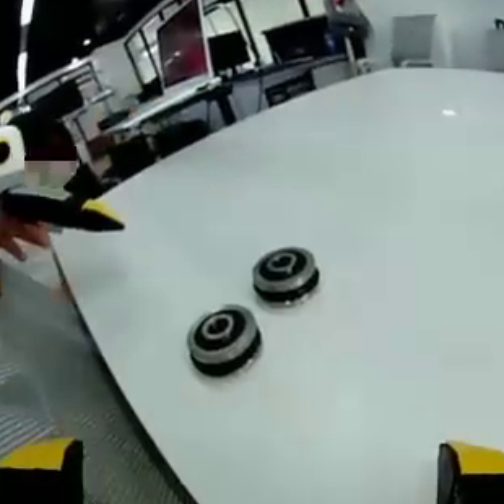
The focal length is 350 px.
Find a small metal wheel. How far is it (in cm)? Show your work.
Pixel: (223, 340)
Edges: (191, 355), (257, 327)
Apparent size = sqrt((257 - 191)^2 + (355 - 327)^2) = 72 px
True size ≈ 4.0 cm
Depth = focal length * true size / apparent size = 350 * 4.0 / 72 = 19.4 cm
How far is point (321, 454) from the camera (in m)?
0.138
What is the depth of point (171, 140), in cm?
268.4
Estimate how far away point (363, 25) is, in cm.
194.6
